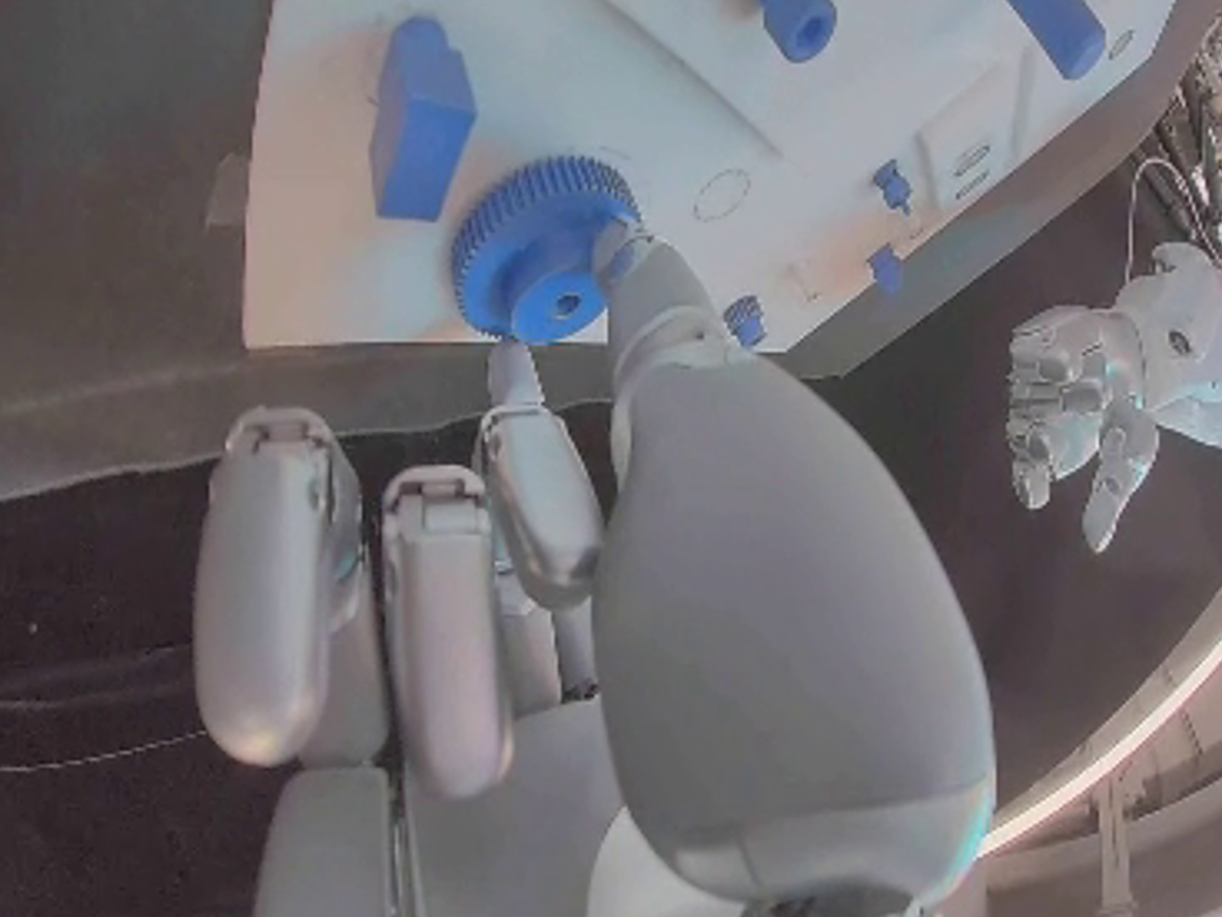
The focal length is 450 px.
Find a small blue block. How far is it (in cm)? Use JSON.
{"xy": [420, 117], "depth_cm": 5.7}
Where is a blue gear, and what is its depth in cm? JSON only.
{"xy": [546, 247], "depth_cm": 11.6}
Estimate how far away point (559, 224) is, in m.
0.12
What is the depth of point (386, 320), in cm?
12.9
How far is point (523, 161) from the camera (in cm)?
10.5
